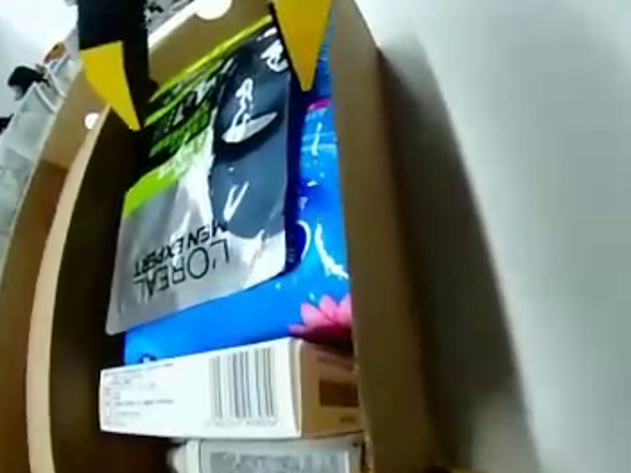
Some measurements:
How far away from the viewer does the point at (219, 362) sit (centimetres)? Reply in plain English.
The distance between the lens and the point at (219, 362) is 11.7 cm.
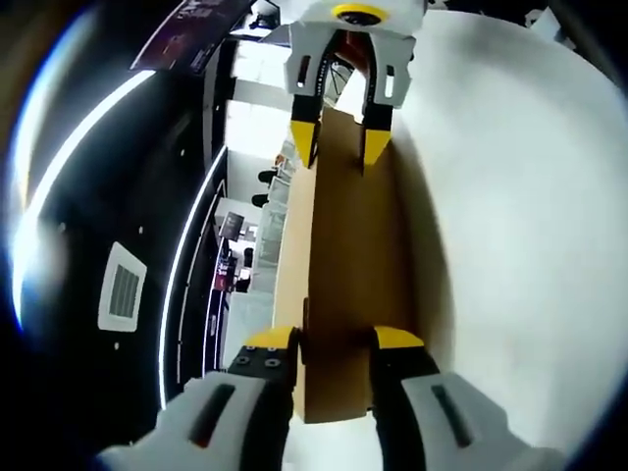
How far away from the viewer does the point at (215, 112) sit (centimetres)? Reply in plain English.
The distance between the lens and the point at (215, 112) is 390.0 cm.
